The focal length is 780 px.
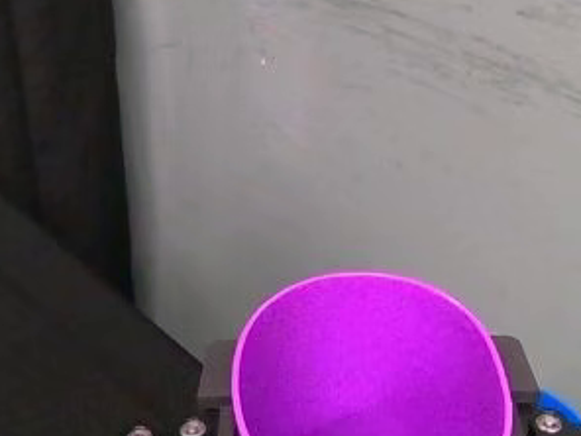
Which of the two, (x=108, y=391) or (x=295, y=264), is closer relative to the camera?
(x=108, y=391)

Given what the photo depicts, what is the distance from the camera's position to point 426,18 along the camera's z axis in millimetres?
615

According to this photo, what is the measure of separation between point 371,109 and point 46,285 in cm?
31.7

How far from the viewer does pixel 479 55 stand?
589 millimetres

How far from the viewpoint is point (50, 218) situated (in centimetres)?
93.6

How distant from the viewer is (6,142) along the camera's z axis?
86.8 centimetres

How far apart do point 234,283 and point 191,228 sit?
10.0 cm

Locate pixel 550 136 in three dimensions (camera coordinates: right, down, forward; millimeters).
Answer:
(193, -60, 565)

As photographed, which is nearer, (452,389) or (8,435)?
(452,389)

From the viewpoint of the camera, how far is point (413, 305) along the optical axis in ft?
0.547

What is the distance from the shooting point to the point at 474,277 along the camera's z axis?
678 millimetres

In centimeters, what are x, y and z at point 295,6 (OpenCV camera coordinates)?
(0.5, -20.5, 73.5)

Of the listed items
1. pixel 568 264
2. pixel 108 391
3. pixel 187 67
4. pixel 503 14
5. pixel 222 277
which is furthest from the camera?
pixel 222 277

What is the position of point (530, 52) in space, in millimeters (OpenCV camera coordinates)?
(176, -121, 552)

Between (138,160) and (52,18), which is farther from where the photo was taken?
(138,160)

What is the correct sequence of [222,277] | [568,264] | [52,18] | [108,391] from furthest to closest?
[222,277] → [52,18] → [568,264] → [108,391]

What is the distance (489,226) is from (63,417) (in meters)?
0.359

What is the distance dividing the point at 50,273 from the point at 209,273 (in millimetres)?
456

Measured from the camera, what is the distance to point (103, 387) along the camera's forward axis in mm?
496

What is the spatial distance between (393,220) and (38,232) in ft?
1.038

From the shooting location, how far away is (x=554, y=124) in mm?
560

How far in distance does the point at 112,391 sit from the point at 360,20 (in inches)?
14.77

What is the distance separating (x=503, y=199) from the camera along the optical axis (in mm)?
621
